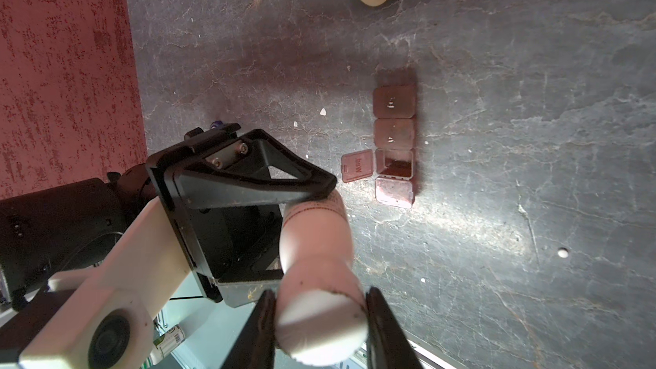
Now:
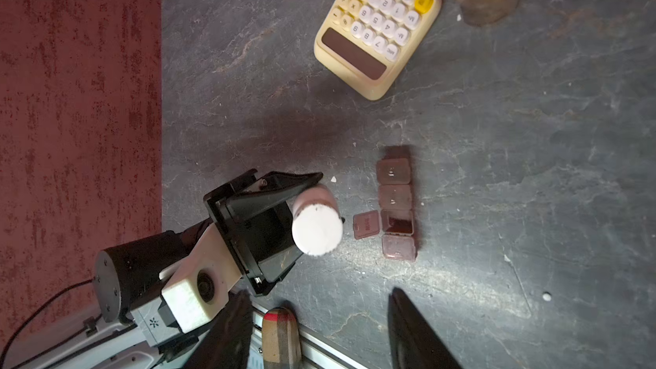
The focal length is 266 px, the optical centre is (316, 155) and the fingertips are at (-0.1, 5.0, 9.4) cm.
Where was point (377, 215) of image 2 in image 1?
[371, 155]
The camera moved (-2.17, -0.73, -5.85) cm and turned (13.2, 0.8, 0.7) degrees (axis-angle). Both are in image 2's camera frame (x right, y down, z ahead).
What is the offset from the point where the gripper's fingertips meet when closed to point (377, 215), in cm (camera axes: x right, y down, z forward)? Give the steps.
Match in image 1: (371, 155)
Lens distortion: small
Without the rotation = (371, 155) rotated by (-13.2, -0.8, -0.7) degrees = (369, 217)
Disparity in x = 369 - 377 = -8 px, too small to triangulate
Depth: about 33.1 cm
Right of the camera: about 7.6 cm
Down from the camera: about 7.0 cm
Offset = (right, down, depth) - fingertips = (7.6, 7.0, 33.1) - (-0.1, 5.0, 9.4) = (7.7, 2.0, 23.7) cm
Between the fingers? no
